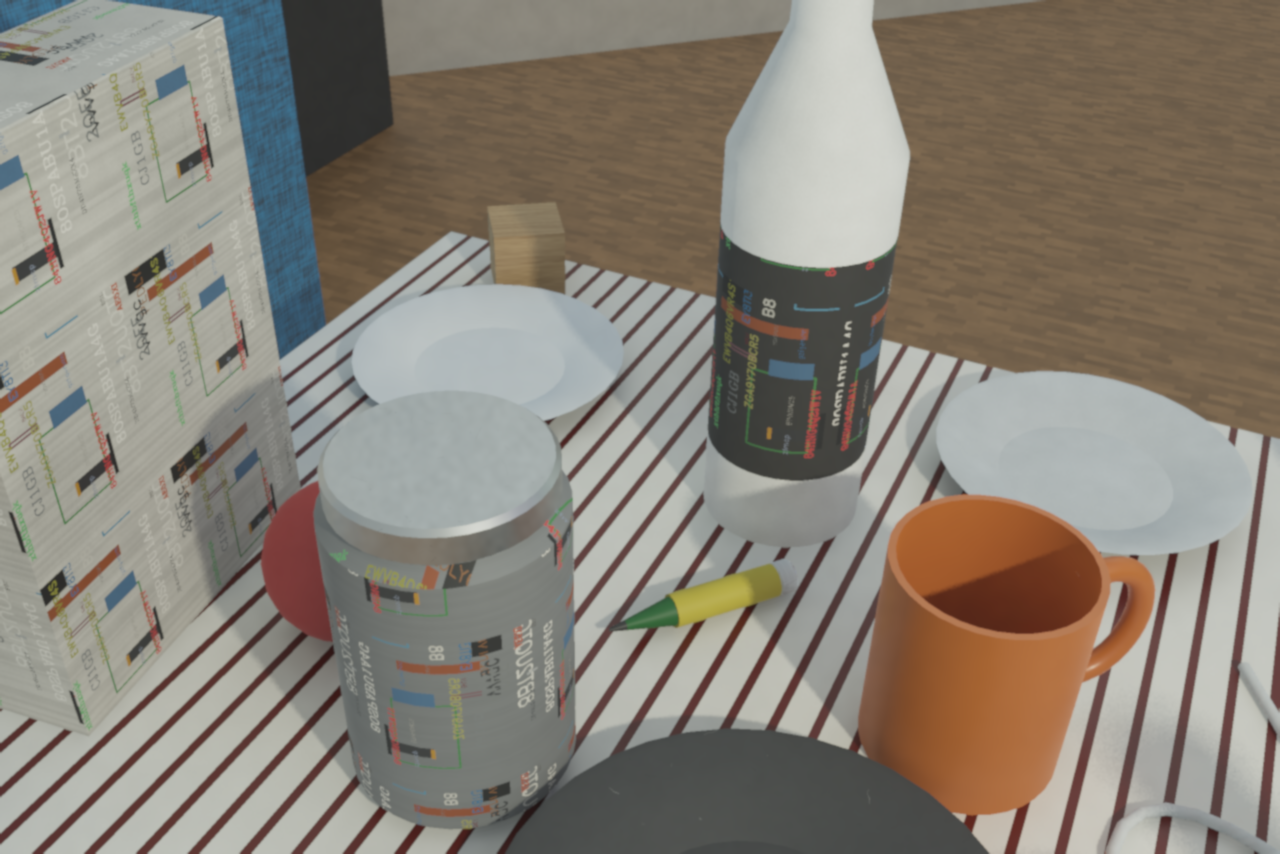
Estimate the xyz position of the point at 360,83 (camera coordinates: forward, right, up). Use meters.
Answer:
(2.742, -0.593, 0.729)

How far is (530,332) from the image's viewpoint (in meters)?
0.760

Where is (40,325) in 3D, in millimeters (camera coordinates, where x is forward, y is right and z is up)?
(438, -203, 34)

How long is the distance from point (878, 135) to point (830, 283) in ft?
0.204

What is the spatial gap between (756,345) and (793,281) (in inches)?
1.47

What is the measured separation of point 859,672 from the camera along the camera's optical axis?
1.799 ft

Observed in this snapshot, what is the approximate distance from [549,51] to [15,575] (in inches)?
117.02

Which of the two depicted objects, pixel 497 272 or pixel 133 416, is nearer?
pixel 133 416

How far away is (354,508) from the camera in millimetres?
404

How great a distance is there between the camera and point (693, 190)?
2654 millimetres

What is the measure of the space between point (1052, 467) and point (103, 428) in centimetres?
45.0

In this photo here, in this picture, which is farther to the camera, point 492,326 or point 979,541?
point 492,326

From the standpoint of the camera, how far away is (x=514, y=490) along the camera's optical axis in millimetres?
413

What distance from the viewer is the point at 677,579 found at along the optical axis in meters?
0.594

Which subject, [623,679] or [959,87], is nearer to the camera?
[623,679]

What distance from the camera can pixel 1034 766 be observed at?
0.480 m

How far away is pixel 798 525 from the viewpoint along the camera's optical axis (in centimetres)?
60.6
